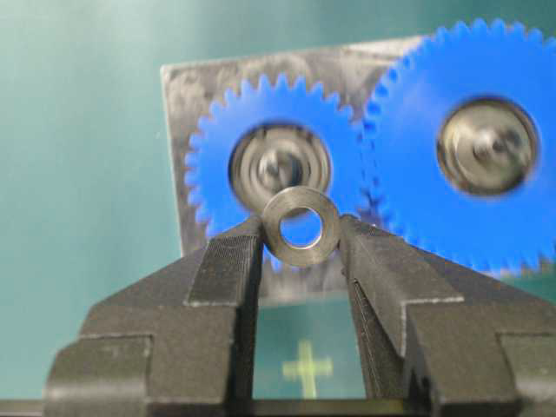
Farther one, point <109, 326> or point <378, 126>?
point <378, 126>

i need the depth for point <485, 85>
0.186 m

Tell me which of point <331, 311> and point <77, 375> is more distant from the lens.
point <331, 311>

distance from camera to point <92, 171>?
0.252 m

For this image, is point <113, 352> less than 0.12 m away from the camera?
yep

